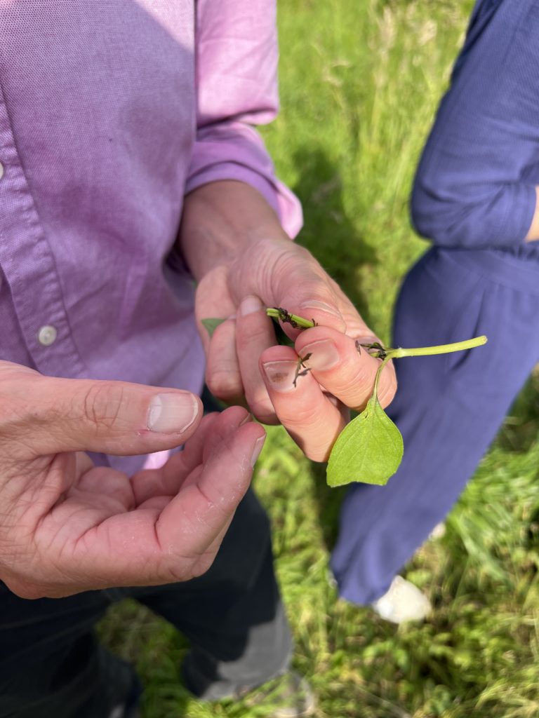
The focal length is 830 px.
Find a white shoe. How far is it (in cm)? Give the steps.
Position in the image: (402, 602)
Endpoints: (371, 603), (429, 604)
Span in pixels = √((429 − 371)² + (604 − 603)²) = 58 px
Real span ≈ 10.0 cm
Depth = focal length × real span / span in pixels = 830 × 10.0 / 58 = 143.1 cm
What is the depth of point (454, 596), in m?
1.458
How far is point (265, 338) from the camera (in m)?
0.810
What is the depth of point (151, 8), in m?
0.801
